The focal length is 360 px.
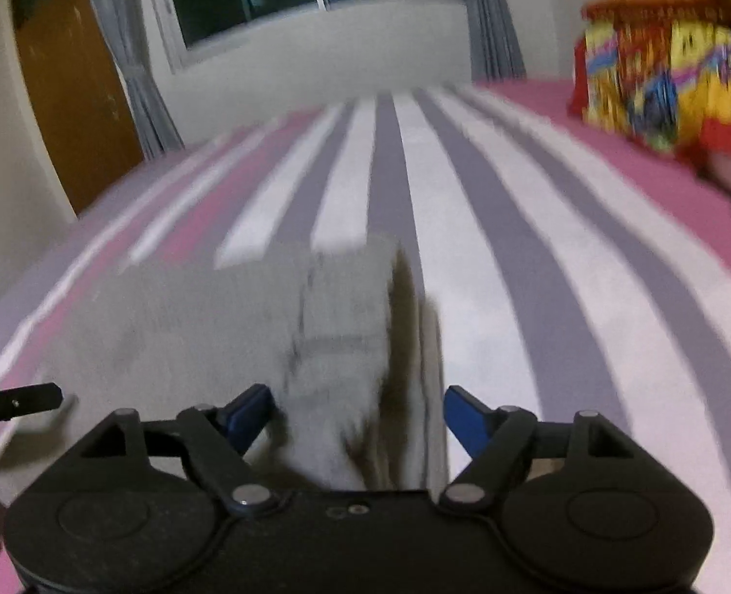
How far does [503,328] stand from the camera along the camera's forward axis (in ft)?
0.69

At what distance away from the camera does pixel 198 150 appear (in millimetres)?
988

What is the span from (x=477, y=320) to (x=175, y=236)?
0.41 metres

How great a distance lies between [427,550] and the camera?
0.142ft

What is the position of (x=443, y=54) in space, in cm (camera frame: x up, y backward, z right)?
(127.9, -155.2, 40.9)

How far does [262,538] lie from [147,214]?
0.69 meters

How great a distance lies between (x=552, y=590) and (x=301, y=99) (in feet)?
6.65

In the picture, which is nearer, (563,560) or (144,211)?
(563,560)

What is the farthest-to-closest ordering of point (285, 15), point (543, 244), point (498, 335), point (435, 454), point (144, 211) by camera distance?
point (285, 15) → point (144, 211) → point (543, 244) → point (498, 335) → point (435, 454)

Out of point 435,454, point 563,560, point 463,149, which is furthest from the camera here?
point 463,149

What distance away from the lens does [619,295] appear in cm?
20.6

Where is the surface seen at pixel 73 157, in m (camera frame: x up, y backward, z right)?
(0.954, -1.675, -1.931)

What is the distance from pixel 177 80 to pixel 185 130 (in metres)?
0.32

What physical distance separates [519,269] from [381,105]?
766 mm

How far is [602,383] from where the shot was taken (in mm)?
163

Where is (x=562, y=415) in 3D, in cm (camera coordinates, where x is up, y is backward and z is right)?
(-6.0, -15.7, 10.1)

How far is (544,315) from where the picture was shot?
0.21m

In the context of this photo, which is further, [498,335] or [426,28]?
[426,28]

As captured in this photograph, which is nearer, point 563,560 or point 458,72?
point 563,560

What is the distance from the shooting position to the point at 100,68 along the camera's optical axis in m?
1.37

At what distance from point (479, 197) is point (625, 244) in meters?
0.15

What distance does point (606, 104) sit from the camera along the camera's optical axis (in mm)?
527

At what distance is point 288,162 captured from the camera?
1.893 ft
